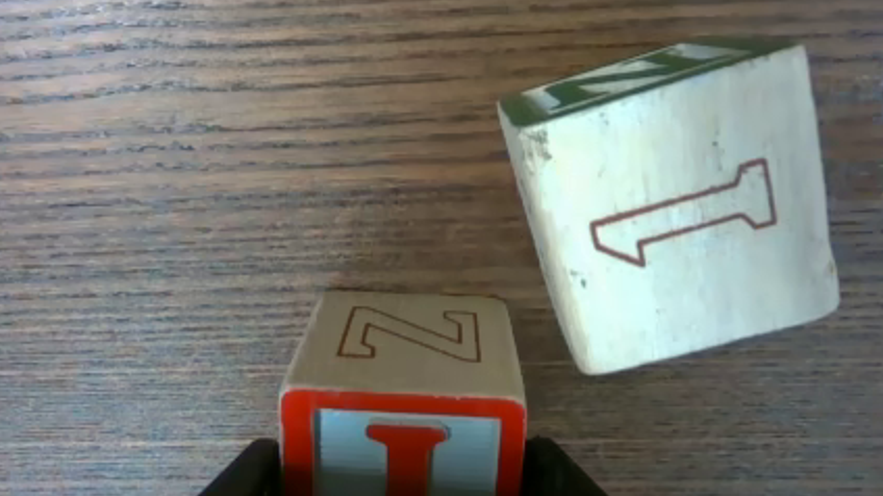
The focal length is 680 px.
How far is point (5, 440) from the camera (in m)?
0.122
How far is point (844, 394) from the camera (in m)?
0.108
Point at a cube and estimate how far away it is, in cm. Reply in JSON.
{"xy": [663, 146], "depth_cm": 6.8}
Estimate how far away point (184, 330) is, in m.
0.113
